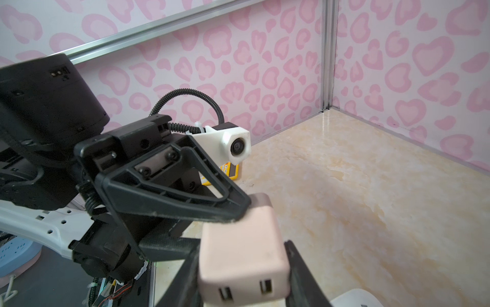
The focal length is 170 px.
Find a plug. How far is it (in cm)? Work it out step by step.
Location: (244, 262)
Edge pixels: (199, 258), (283, 243)
Size in the image = sqrt((283 - 199)^2 + (258 - 243)^2) = 85 px
Real size: about 3.8 cm
Distance from the camera = focal length * real size / size in the image = 170 * 3.8 / 85 = 7.6 cm
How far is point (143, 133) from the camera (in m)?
0.122
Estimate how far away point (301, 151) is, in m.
0.546
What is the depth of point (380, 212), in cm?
35.1
